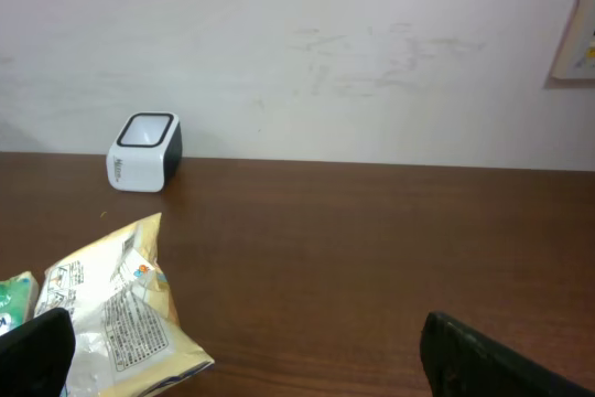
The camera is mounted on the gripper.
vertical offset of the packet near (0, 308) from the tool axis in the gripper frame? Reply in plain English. For the arm to point straight at the packet near (0, 308), its up/down shift in the end effector's frame is 14.3 cm down.
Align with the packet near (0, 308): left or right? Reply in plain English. To grasp the packet near (0, 308), the jaws have to slide left.
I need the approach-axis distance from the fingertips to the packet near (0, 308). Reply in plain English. Along where the gripper points, the separation between its tips and the packet near (0, 308) is 16.5 cm.
